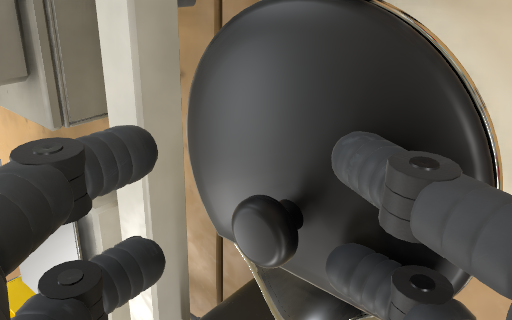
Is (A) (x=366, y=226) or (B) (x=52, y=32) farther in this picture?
(B) (x=52, y=32)

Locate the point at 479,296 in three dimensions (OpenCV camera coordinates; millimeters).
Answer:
(177, 108, 360)

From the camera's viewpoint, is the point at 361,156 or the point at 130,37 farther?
the point at 130,37

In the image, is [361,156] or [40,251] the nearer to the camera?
[361,156]

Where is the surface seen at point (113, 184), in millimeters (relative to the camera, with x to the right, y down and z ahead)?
(-36, 6, 114)

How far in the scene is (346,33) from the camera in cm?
12.6

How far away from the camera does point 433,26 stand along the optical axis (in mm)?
126

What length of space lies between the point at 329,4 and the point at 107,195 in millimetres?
579

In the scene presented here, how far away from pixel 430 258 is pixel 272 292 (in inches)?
3.32

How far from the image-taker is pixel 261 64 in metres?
0.15

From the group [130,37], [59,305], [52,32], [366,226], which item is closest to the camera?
[59,305]

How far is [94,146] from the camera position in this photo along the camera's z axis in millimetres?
110

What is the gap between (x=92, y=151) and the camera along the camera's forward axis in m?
0.11

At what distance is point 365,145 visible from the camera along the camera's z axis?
0.377 ft

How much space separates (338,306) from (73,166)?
132 mm

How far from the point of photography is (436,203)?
92 millimetres

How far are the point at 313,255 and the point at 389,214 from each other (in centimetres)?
5.7

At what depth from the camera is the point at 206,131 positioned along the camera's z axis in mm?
173

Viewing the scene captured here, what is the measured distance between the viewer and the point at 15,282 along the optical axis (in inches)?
40.39

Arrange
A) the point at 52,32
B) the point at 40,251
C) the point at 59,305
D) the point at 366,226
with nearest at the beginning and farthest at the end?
the point at 59,305 → the point at 366,226 → the point at 52,32 → the point at 40,251

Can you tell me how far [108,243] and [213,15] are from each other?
0.36 meters

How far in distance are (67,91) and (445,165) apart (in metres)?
0.52

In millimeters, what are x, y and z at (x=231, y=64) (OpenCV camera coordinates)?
(-8, -33, 155)
